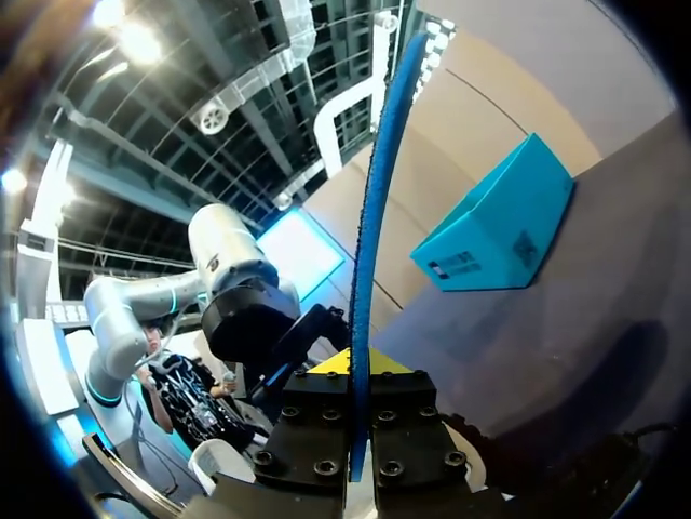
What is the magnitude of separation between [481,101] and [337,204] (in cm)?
169.8

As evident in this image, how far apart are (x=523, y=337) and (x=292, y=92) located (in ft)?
18.24

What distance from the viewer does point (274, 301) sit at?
0.657 ft

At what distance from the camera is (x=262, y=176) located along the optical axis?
5.57 metres

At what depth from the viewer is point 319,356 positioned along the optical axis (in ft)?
6.54

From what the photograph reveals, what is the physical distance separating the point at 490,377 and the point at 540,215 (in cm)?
26.4

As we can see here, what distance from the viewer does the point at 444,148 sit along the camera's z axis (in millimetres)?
1999

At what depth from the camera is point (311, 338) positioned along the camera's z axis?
200 mm

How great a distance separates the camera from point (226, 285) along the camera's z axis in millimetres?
224

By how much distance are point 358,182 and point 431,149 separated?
33.03 inches

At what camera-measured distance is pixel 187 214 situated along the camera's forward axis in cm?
419.8

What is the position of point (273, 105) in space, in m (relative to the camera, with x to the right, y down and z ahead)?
(-1.903, -3.500, 3.792)

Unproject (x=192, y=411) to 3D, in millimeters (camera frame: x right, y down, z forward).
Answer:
(-855, 739, 735)

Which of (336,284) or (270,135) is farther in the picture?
(270,135)

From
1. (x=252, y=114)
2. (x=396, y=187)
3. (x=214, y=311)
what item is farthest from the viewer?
(x=252, y=114)

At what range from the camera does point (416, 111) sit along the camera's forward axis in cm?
190.3

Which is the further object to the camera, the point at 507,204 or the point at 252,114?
the point at 252,114

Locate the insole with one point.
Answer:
(378, 207)
